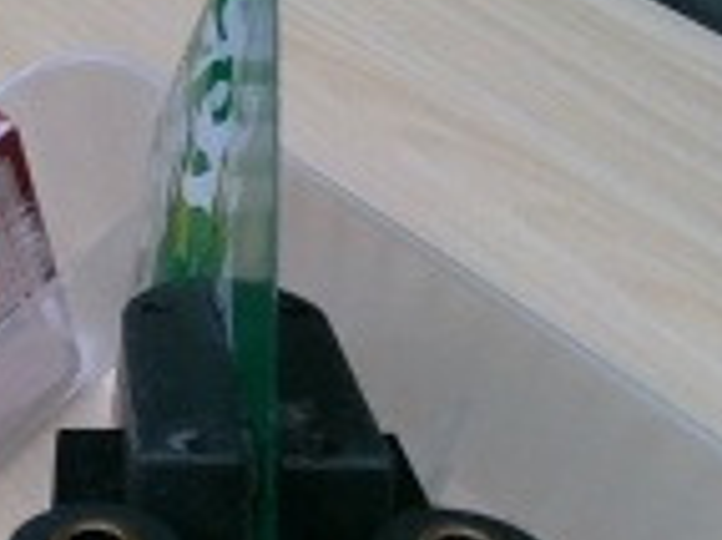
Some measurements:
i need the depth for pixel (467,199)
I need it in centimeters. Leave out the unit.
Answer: 39.6
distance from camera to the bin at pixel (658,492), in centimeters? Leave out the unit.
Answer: 26.6
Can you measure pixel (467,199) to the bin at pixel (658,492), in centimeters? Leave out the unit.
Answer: 15.2
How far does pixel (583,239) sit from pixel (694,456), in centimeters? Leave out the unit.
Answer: 14.6
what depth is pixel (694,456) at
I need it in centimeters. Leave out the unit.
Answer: 25.2
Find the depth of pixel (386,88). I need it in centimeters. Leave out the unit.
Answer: 42.3
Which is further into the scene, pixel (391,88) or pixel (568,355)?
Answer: pixel (391,88)
